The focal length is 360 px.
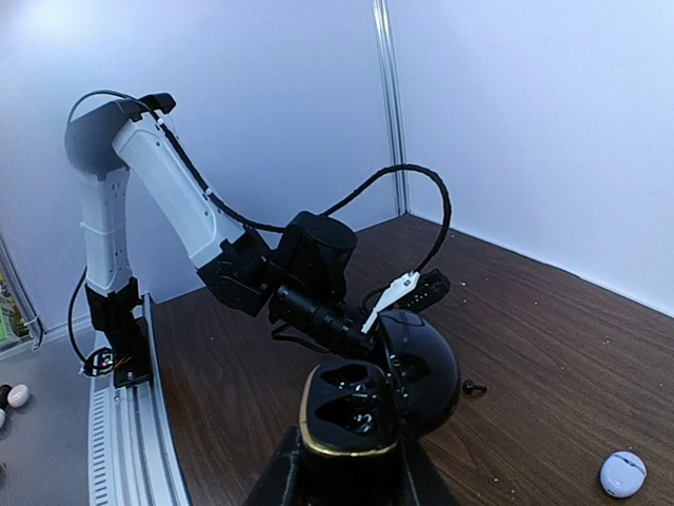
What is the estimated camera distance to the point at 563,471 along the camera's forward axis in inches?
10.42

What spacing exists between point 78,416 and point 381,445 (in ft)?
1.85

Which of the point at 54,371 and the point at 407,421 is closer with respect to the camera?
the point at 407,421

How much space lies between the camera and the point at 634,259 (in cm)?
47.6

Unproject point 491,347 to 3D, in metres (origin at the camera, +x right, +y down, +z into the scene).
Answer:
(0.209, 0.136, 0.459)

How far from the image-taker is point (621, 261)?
19.70 inches

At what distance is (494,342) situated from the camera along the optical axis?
0.47 m

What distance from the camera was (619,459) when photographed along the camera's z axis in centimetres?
23.7

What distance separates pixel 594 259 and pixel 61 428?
3.093 feet

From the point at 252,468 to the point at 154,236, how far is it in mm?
563

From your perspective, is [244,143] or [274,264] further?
[244,143]

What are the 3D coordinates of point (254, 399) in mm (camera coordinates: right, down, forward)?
(-115, 195, 433)

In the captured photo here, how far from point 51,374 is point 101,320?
0.671ft

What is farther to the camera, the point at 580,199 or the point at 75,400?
the point at 580,199

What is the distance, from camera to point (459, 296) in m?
0.59

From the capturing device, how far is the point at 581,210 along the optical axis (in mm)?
553

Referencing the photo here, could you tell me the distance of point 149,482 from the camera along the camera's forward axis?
0.31m

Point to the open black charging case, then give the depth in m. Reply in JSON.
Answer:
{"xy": [354, 406], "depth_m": 0.078}
